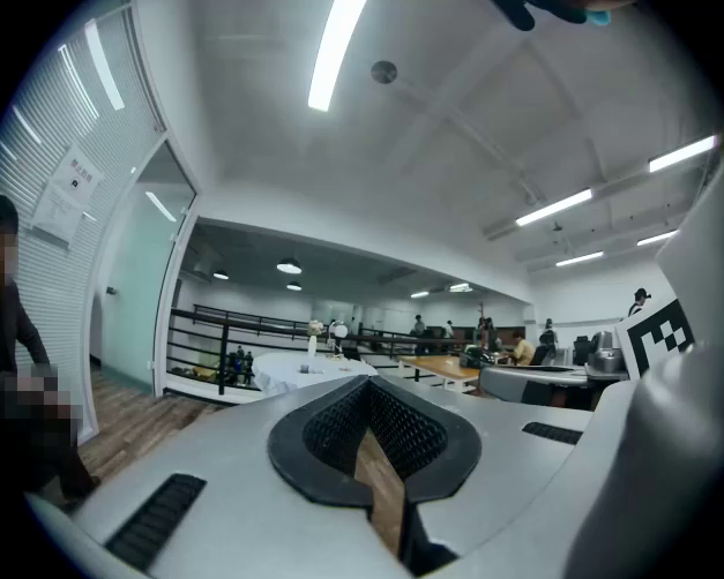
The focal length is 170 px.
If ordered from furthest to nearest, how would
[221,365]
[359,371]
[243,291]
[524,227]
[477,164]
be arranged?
1. [243,291]
2. [524,227]
3. [477,164]
4. [221,365]
5. [359,371]

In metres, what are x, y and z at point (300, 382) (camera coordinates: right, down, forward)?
(-0.359, 0.544, 0.925)

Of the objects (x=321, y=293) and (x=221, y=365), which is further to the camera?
(x=321, y=293)

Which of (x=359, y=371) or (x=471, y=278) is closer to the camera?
(x=359, y=371)

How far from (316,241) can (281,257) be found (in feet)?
13.538

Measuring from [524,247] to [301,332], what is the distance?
5.749 m

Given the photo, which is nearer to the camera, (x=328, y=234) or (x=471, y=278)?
(x=328, y=234)

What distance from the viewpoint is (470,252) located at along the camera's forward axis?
327.5 centimetres

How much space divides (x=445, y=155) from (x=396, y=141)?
81.4 centimetres

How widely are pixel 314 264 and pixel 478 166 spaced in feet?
17.784

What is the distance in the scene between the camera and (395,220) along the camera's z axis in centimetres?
268.3

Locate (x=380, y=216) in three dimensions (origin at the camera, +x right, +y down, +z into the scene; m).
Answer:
(0.284, -1.144, 2.594)

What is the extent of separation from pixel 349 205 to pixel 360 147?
3.398 feet

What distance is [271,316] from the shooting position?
5.872 meters

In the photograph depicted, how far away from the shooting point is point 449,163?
2.346 meters

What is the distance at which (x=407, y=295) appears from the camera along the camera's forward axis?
277.49 inches

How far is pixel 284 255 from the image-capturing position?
5.574 m

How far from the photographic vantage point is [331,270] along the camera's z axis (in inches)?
248.91

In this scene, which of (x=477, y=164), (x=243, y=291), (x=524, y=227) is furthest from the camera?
(x=243, y=291)

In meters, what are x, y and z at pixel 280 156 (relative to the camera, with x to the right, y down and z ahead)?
(-1.272, -2.056, 2.178)

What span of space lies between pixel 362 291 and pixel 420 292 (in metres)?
2.309

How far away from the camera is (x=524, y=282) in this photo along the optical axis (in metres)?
4.182

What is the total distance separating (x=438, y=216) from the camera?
3.092 m
